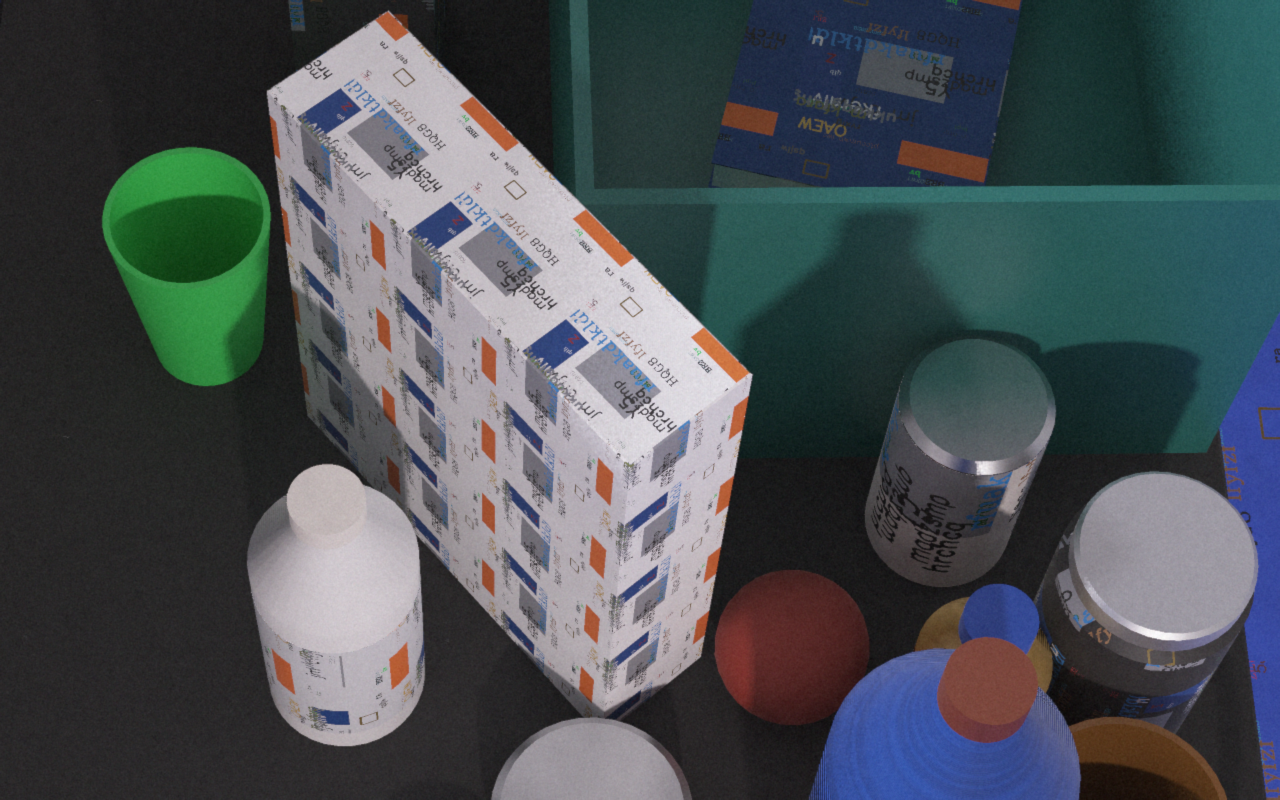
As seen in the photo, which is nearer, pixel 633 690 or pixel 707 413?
pixel 707 413

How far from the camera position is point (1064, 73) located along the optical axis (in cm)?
134.4

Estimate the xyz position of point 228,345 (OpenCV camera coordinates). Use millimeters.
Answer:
(-185, -24, 1205)

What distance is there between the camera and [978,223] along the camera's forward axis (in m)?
1.06

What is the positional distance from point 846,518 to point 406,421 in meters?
0.22

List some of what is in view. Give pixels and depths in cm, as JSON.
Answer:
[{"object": "box", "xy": [505, 369], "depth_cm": 97.9}, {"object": "can", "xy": [958, 460], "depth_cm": 110.5}]

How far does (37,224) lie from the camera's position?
127.6 centimetres

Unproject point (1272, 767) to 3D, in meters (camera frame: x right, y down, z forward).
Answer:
(0.479, 0.278, 2.031)

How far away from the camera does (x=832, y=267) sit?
1.09 meters

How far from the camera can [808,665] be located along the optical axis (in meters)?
1.12

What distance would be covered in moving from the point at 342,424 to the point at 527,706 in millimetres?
150

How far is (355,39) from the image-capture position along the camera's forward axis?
3.333ft

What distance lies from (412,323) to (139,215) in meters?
0.21

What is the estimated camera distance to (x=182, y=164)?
117.9 cm

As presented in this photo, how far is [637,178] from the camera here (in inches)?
51.24

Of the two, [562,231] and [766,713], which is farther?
[766,713]

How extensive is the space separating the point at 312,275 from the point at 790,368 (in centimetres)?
21.2

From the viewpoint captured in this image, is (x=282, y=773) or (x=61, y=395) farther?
(x=61, y=395)
